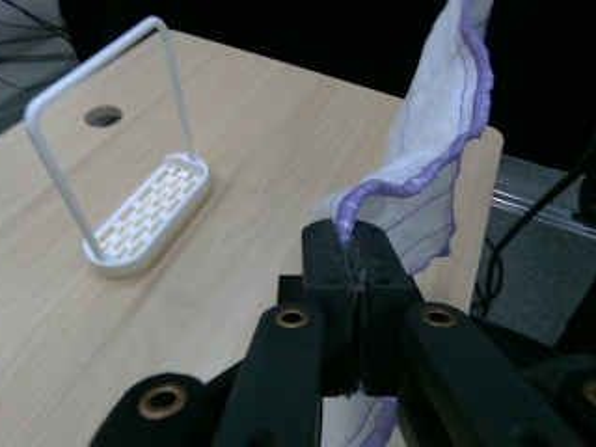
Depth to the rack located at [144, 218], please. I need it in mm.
Maybe 431 millimetres.
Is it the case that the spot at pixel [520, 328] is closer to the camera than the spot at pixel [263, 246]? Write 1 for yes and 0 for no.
0
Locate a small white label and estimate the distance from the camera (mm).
I'd need a view that shows the small white label, and this one doesn't.
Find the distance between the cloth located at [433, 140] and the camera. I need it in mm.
142 millimetres, roughly.
